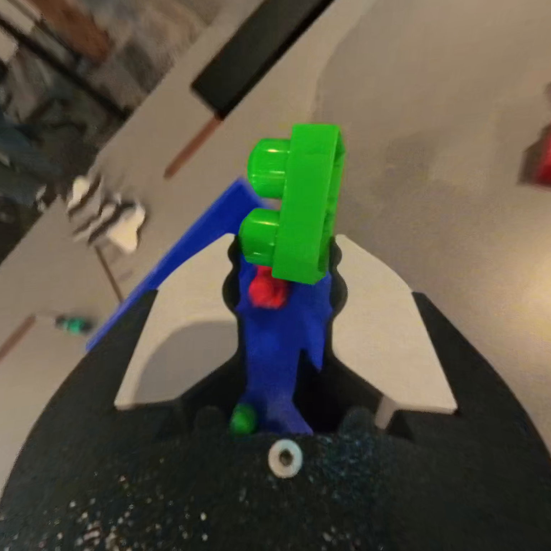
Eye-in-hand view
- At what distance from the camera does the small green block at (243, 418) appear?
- 280 millimetres
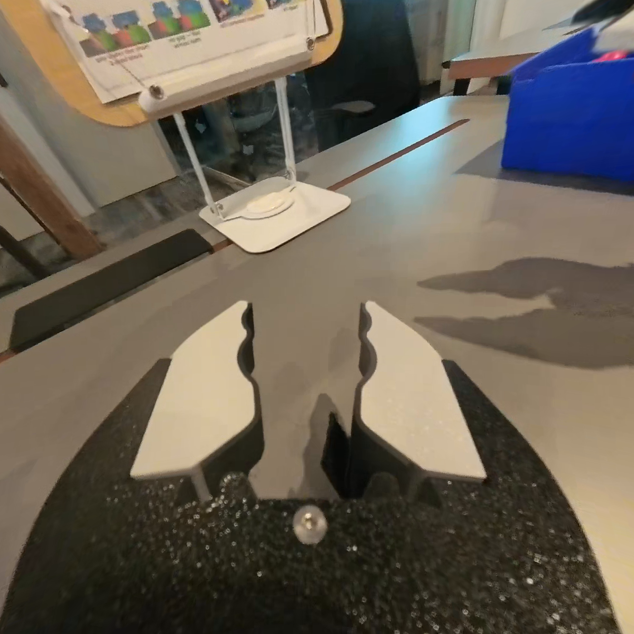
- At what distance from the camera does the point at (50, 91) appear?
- 2466 millimetres
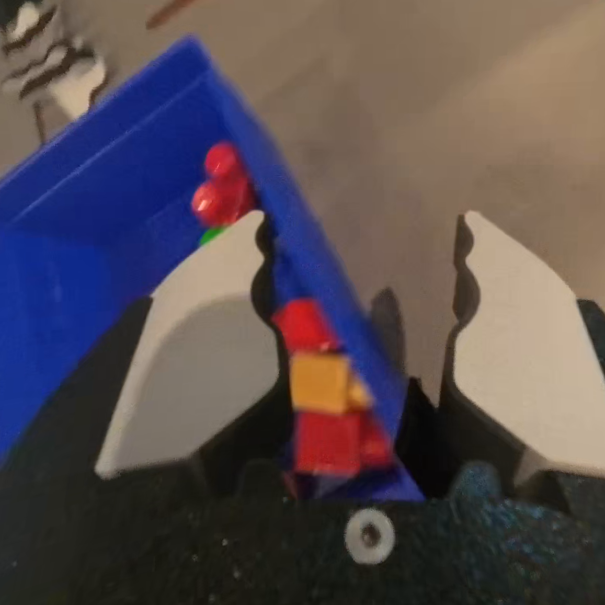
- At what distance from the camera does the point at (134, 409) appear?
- 76 millimetres
